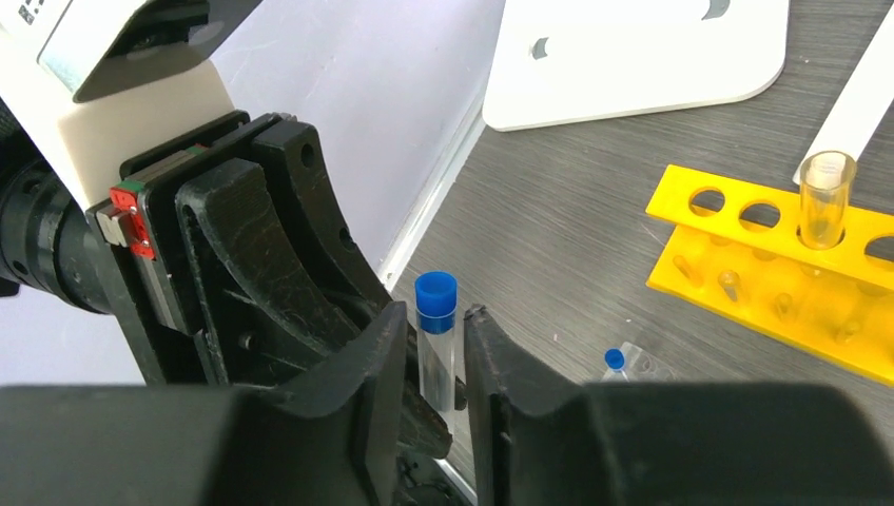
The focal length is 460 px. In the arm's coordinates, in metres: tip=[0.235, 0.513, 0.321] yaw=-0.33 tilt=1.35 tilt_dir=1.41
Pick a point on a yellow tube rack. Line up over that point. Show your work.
Yellow tube rack: pixel (811, 295)
Going straight down, the gripper lands at: (660, 399)
Gap right in the picture ~ 0.115 m
Gap up in the picture ~ 0.059 m
Picture right, in the arm's axes = (cos(yaw), sin(yaw)) = (cos(-0.33), sin(-0.33)) = (0.946, -0.324)
Picture up, in the arm's axes = (-sin(yaw), cos(yaw)) = (0.324, 0.946)
Move = gap right * picture right + gap up * picture up = 0.115 * (0.946, -0.324) + 0.059 * (0.324, 0.946) = (0.128, 0.019) m
Goal = tip + move = (0.235, 0.513) + (0.128, 0.019) = (0.363, 0.532) m
Distance to move = sqrt(0.128**2 + 0.019**2) = 0.129 m
Lined up already (within 0.02 m)? 0.129 >= 0.02, so no
